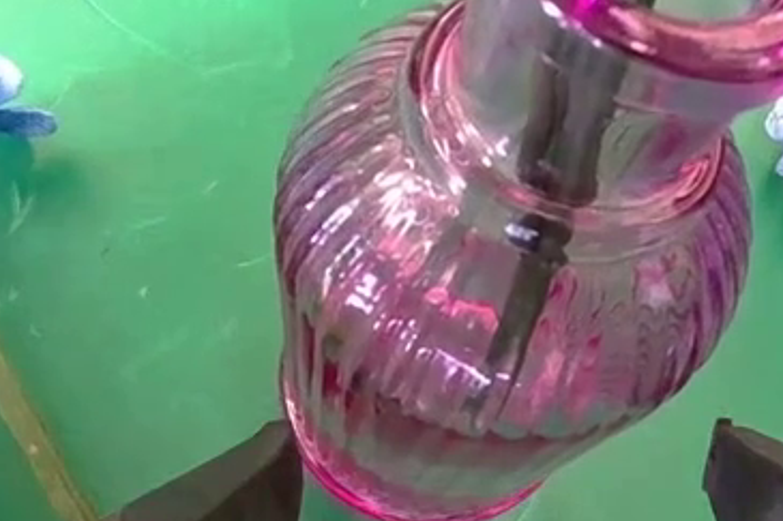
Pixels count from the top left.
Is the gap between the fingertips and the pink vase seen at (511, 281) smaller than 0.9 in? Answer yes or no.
no

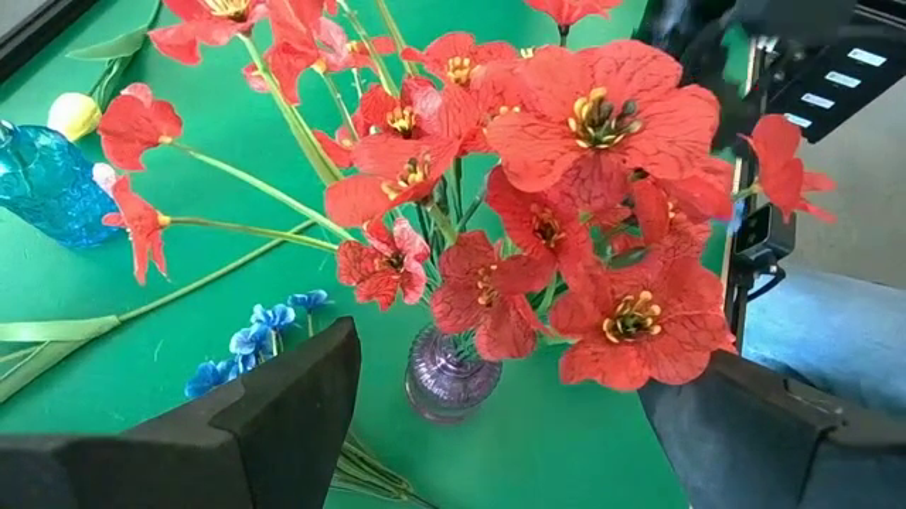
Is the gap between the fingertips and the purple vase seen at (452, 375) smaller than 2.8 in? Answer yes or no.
no

